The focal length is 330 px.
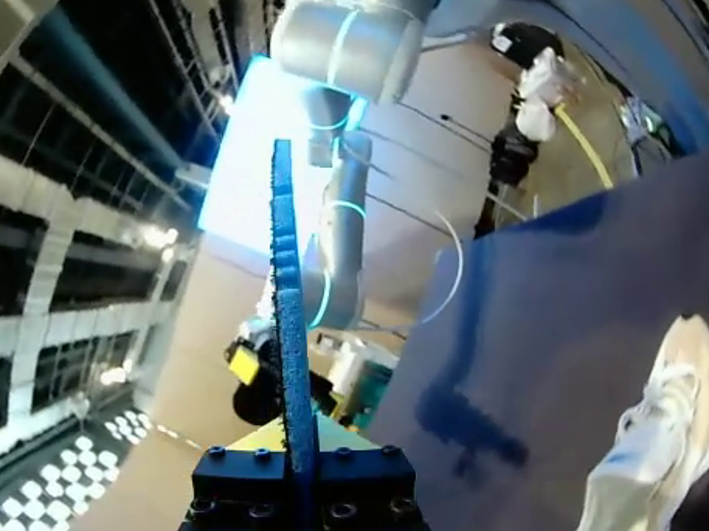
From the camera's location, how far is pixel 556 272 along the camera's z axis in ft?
1.682

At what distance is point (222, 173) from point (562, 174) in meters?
1.976

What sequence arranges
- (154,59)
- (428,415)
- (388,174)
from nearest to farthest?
1. (428,415)
2. (388,174)
3. (154,59)

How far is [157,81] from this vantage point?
4122 mm

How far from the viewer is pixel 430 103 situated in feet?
7.505

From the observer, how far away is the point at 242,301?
2242 mm

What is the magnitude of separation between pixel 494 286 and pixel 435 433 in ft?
1.148

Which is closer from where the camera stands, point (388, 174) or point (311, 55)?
point (311, 55)

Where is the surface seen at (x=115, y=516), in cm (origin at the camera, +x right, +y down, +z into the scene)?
(-152.3, 167.1, 125.0)

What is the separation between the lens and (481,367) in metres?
0.610

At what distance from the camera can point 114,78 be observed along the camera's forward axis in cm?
322.8

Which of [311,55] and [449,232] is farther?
[449,232]

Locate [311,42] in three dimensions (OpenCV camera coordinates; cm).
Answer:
(-4.0, -26.9, 32.6)

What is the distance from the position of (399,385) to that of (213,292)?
1735 mm

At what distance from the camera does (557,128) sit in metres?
1.820

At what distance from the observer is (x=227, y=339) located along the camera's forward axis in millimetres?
2257

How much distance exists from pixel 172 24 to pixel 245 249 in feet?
15.306
